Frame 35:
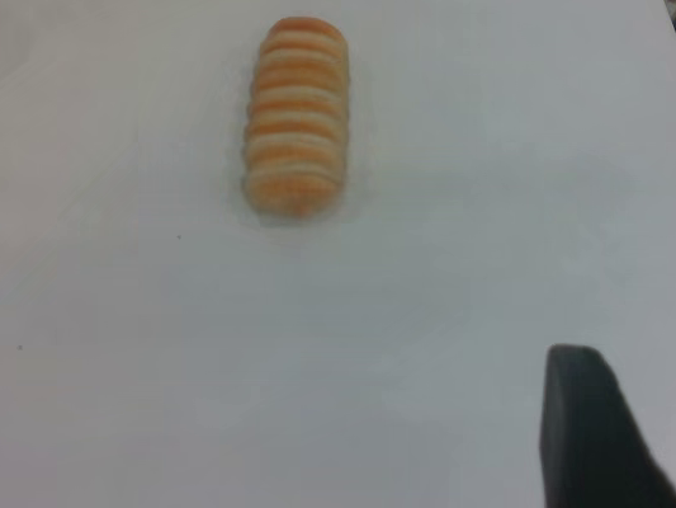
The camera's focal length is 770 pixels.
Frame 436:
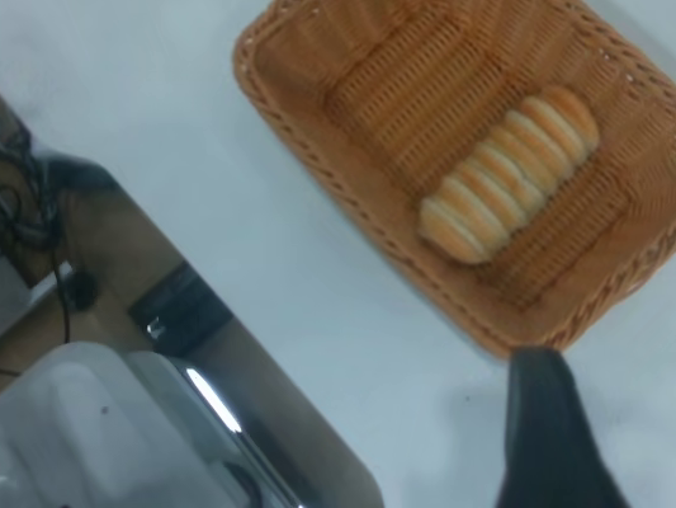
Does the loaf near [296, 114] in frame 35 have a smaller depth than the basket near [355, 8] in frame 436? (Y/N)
Y

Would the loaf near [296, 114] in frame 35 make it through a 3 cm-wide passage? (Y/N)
N

